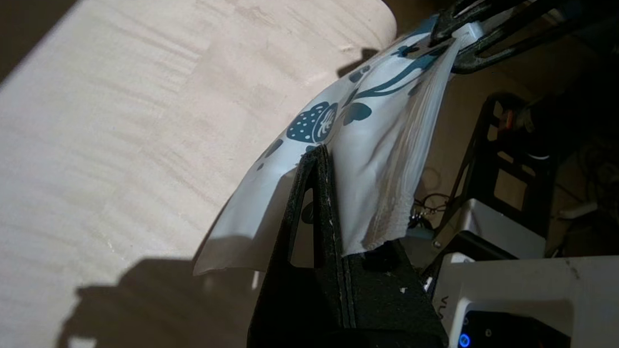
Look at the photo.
* **deeper object, the spot at pixel (370,321) vs the spot at pixel (454,38):** the spot at pixel (454,38)
* **camera-to-spot at pixel (572,334) distance:** 30.1 centimeters
* **the spot at pixel (573,201) vs the spot at pixel (164,18) farther:** the spot at pixel (573,201)
